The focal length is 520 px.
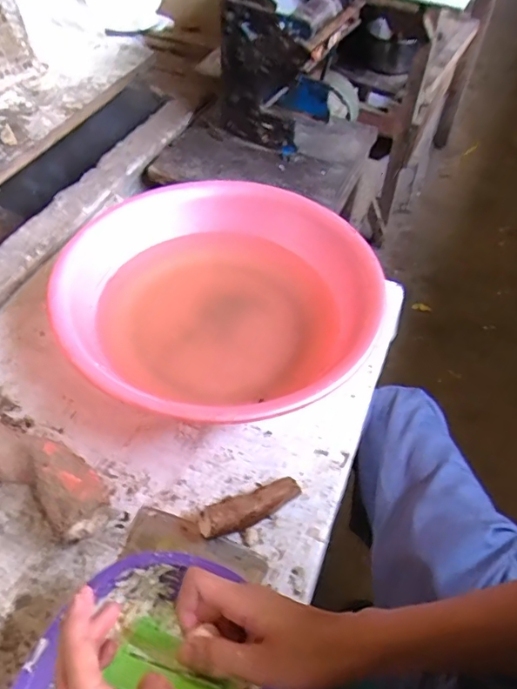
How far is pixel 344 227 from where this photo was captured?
0.734 m

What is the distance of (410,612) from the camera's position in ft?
1.230

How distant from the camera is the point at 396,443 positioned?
0.682 m

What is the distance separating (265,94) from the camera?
36.36 inches

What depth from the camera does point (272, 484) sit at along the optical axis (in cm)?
58.5

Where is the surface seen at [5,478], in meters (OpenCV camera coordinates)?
(-0.281, 0.149, 0.579)

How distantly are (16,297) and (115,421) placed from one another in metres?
0.287

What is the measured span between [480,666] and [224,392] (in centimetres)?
41.7

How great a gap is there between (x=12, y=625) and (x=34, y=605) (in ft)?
0.081

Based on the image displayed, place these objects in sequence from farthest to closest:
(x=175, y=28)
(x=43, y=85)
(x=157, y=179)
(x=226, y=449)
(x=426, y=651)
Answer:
1. (x=175, y=28)
2. (x=43, y=85)
3. (x=157, y=179)
4. (x=226, y=449)
5. (x=426, y=651)

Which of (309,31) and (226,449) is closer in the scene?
(226,449)

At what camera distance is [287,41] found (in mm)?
830

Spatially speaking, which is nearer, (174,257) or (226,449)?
(226,449)

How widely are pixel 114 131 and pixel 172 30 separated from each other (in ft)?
2.193

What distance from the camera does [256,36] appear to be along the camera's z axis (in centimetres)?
85.0

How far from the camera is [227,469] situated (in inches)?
24.37

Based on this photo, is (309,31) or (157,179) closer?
(309,31)

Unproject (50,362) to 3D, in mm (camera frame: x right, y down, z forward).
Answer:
(-283, 24, 710)

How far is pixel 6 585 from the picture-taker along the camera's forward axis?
21.01 inches

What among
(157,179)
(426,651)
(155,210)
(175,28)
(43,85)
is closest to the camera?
(426,651)

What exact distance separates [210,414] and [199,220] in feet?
1.251

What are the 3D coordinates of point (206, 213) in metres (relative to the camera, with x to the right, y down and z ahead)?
(-0.080, -0.203, 0.806)

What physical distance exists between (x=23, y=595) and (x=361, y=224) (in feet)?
4.757
